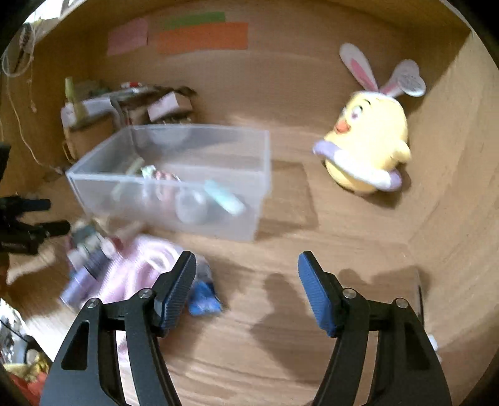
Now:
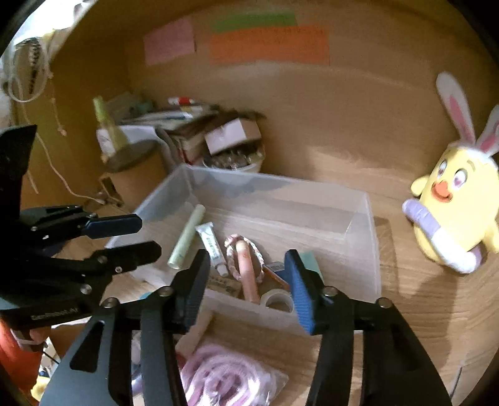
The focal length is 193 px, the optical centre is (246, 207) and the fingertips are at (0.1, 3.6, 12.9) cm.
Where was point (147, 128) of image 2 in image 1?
[105, 100]
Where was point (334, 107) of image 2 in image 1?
[252, 81]
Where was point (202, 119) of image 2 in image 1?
[146, 94]
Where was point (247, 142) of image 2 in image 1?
[180, 111]
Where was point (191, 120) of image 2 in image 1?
[137, 94]
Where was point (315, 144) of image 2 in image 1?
[237, 112]
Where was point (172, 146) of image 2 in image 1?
[121, 115]
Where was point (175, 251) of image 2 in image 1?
[117, 186]
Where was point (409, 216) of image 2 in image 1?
[318, 154]
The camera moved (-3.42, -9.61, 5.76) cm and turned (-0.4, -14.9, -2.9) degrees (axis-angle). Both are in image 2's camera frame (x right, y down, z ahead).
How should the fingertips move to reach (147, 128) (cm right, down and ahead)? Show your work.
In image 1: (105, 100)
Lens distortion: too large to triangulate
Estimated depth: about 24.5 cm
Right of the camera: about -14.8 cm
Down from the camera: about -11.9 cm
Offset = (right, down, depth) - fingertips = (-14.8, -11.9, 24.5) - (0.1, 3.6, 12.9) = (-14.9, -15.5, 11.6) cm
Between the fingers? no
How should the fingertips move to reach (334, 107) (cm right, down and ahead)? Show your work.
In image 1: (252, 81)
Lens distortion: too large to triangulate
Estimated depth: about 25.2 cm
Right of the camera: about 13.9 cm
Down from the camera: about -15.8 cm
Offset = (right, down, depth) - fingertips = (13.9, -15.8, 25.2) - (0.1, 3.6, 12.9) = (13.8, -19.4, 12.3) cm
Between the fingers? no
